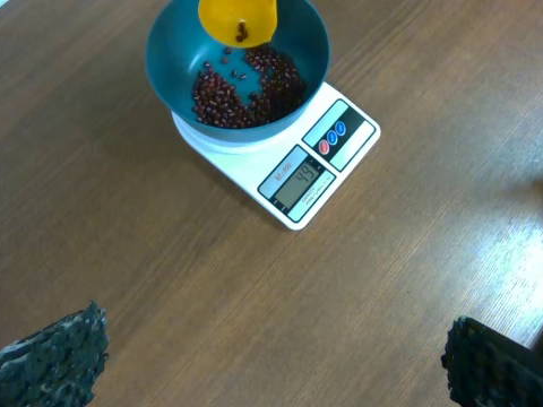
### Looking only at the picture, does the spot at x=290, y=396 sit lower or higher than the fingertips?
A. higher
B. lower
B. lower

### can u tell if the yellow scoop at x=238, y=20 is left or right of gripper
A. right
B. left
B. left

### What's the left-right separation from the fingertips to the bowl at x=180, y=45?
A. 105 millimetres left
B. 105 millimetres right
A. 105 millimetres left

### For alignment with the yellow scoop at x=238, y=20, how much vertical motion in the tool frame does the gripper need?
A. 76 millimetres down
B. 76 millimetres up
B. 76 millimetres up

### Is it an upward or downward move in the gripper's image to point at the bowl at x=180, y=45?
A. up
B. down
A. up

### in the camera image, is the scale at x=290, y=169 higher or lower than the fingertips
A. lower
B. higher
B. higher

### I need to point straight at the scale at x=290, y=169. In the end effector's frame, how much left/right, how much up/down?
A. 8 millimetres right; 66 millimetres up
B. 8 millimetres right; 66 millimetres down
B. 8 millimetres right; 66 millimetres down

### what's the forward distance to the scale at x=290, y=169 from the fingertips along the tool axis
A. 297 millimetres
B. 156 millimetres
A. 297 millimetres

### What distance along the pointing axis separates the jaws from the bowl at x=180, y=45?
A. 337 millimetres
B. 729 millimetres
A. 337 millimetres

